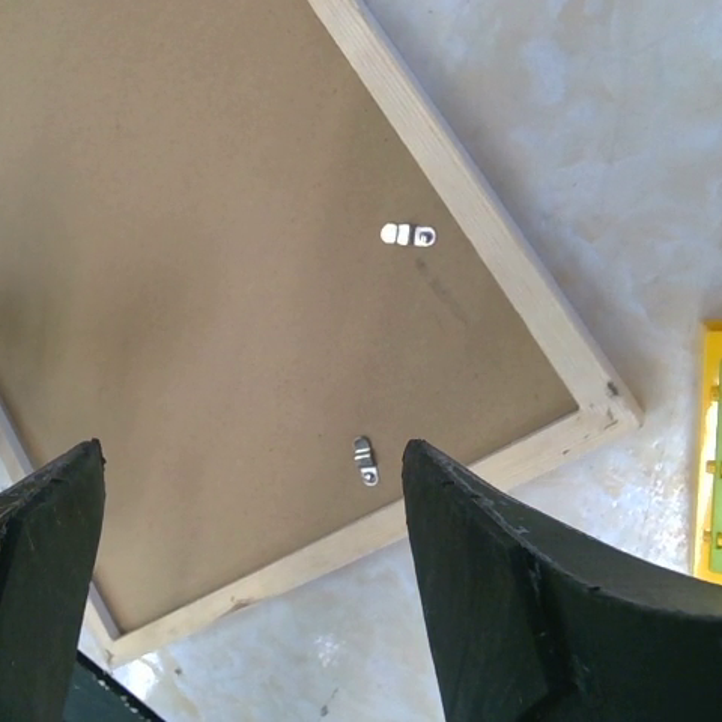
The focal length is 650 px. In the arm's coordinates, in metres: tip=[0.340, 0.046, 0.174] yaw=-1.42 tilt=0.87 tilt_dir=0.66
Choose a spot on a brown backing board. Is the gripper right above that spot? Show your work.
Brown backing board: pixel (157, 154)
Going straight down, the gripper lands at: (439, 370)
Gap right in the image ≈ -0.148 m
Gap up in the image ≈ 0.103 m
Image right, in the arm's axes = (cos(yaw), sin(yaw)) = (cos(-1.42), sin(-1.42)) = (0.150, -0.989)
Image up, in the arm's axes = (-sin(yaw), cos(yaw)) = (0.989, 0.150)
Move = gap right × image right + gap up × image up = -0.148 × (0.150, -0.989) + 0.103 × (0.989, 0.150) = (0.080, 0.162) m
New position = tip + move = (0.340, 0.046) + (0.080, 0.162) = (0.420, 0.208) m
Length of the move = √(0.080² + 0.162²) = 0.181 m
Lined up (within 0.02 m)? 0.181 ≥ 0.02, so no
